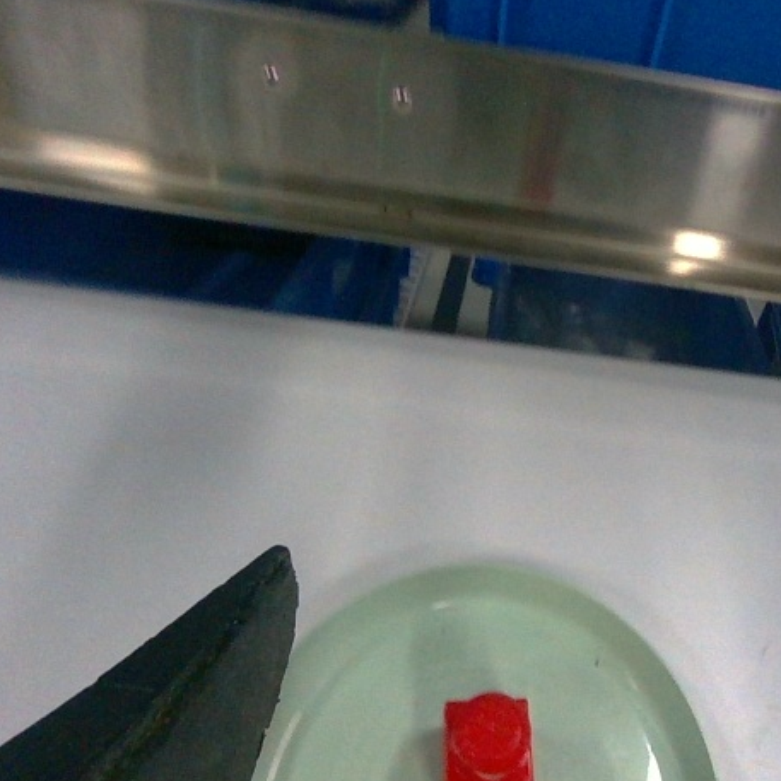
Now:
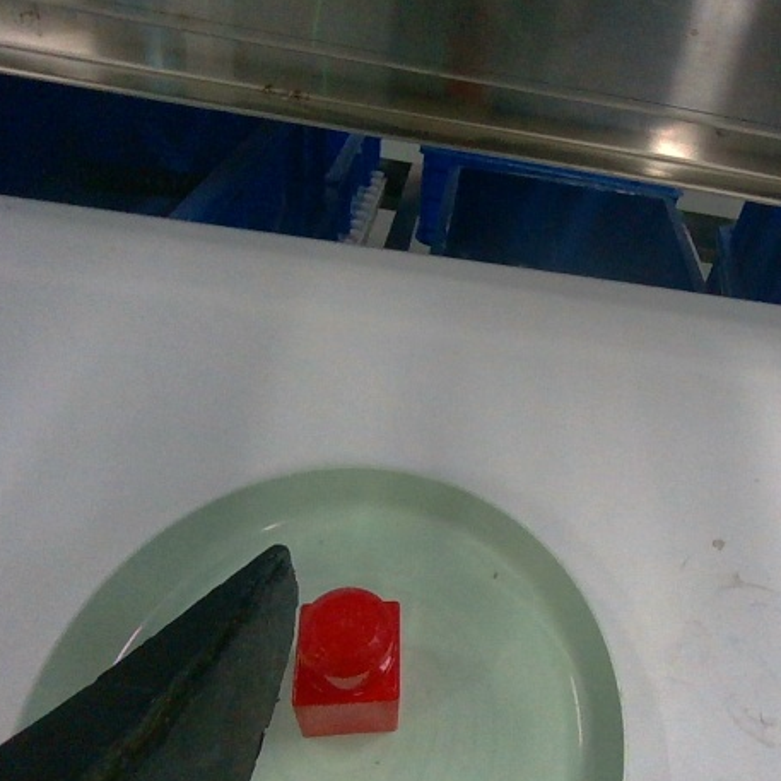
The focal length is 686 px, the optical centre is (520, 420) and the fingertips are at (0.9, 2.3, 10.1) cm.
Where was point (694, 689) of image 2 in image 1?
[779, 773]
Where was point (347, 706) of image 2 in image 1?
out of view
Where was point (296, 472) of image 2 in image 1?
[416, 571]
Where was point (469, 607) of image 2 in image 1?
[577, 696]
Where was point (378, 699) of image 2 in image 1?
out of view
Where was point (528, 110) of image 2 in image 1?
[582, 224]
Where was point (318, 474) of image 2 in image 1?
[437, 573]
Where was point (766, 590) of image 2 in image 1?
out of view
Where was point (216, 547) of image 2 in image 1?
[352, 641]
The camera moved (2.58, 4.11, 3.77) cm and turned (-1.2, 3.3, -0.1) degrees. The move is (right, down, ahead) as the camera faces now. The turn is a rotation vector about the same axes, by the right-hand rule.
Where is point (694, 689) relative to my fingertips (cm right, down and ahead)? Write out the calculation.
Same point in image 1: (779, 773)
Lens distortion: small
Without the rotation = (779, 773) rotated by (1.2, -3.3, 0.1) degrees = (732, 749)
Shift in y = 749 - 689 = 60 px
Pixels from centre = 749 - 420 = 329 px
Depth = (focal length * move down - pixels from centre * move ahead) / shift = (686 * 4.11 - 329 * 3.77) / 60 = (2819.46 - 1240.33) / 60 = 1579.13 / 60 = 26.3 cm
Right of the camera = (x - centre x) * depth / focal length = (694 - 520) * 26.3 / 686 = 6.7 cm
Down from the camera = (y - centre y) * depth / focal length = (689 - 420) * 26.3 / 686 = 10.3 cm
Offset = (right, down, depth) - fingertips = (6.7, 10.3, 26.3) - (0.9, 2.3, 10.1) = (5.8, 8.0, 16.2) cm
Between the fingers? no
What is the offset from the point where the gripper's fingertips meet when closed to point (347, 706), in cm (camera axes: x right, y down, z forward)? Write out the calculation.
Same point in image 1: out of view, so can't triangulate
Estimated depth ~ 19.8 cm
Right of the camera = (x - centre x) * depth / focal length = (347 - 520) * 19.8 / 686 = -5.0 cm
Down from the camera = (y - centre y) * depth / focal length = (706 - 420) * 19.8 / 686 = 8.3 cm
Offset = (right, down, depth) - fingertips = (-5.0, 8.3, 19.8) - (0.9, 2.3, 10.1) = (-5.9, 6.0, 9.7) cm
Between the fingers? no
